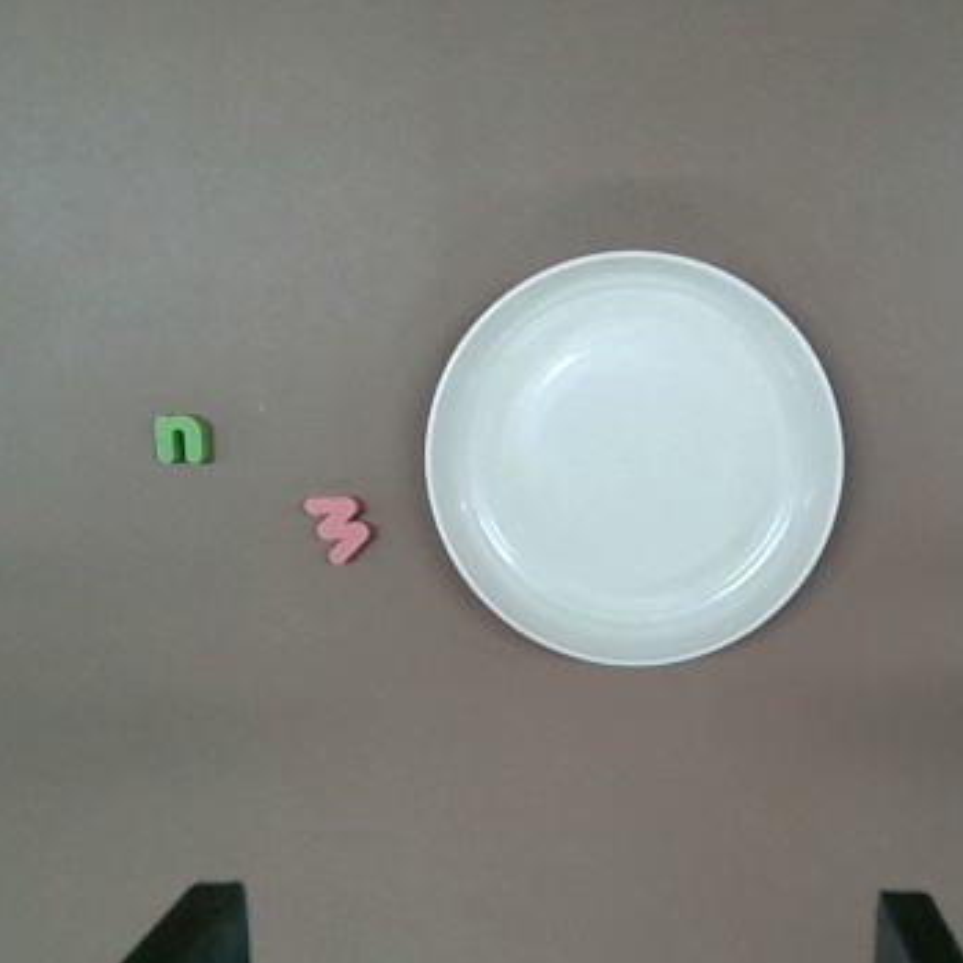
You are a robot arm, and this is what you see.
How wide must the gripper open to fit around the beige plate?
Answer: About 0.200 m.
